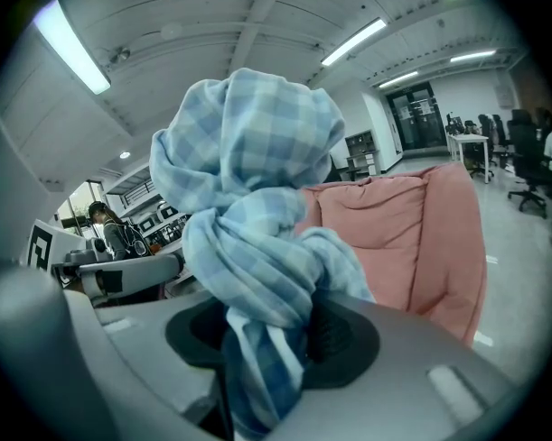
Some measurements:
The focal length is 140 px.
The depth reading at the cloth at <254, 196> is 8.4 cm.
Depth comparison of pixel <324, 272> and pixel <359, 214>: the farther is pixel <359, 214>.
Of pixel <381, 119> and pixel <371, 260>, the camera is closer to pixel <371, 260>.
